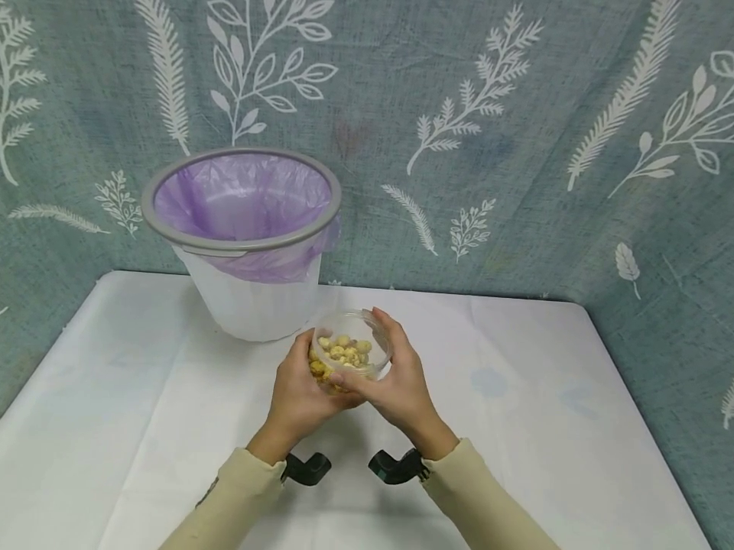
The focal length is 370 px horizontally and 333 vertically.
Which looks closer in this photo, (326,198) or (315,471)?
(315,471)

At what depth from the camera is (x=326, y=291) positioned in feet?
2.492

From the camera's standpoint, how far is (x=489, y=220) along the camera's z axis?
2.232ft

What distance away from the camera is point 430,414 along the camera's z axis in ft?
1.355

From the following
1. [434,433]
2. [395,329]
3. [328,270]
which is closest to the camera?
[434,433]

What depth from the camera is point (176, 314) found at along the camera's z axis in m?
0.678

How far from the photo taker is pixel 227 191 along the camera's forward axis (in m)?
0.552

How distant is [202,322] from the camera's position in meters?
0.672

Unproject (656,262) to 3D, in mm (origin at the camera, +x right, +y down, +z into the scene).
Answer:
(476, -24, 644)

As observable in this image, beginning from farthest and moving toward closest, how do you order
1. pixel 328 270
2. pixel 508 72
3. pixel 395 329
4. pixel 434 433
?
pixel 328 270, pixel 508 72, pixel 395 329, pixel 434 433

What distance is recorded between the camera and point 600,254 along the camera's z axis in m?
0.722

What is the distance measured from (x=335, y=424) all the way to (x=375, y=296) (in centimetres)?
30.8

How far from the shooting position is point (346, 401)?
0.446 metres

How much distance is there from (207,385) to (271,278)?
0.261 m

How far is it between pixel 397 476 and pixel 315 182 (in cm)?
43.9

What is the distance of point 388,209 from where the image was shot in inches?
26.77

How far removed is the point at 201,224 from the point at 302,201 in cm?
16.3

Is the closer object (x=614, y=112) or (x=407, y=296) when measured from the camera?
(x=614, y=112)

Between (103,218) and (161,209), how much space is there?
0.287 metres

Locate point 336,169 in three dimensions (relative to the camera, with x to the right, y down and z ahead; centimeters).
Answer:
(-5.3, -19.9, 62.4)

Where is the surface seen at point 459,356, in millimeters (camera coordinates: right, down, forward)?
(170, 166, 694)

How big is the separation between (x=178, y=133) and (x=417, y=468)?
1.984 feet

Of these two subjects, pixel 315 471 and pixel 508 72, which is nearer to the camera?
pixel 315 471
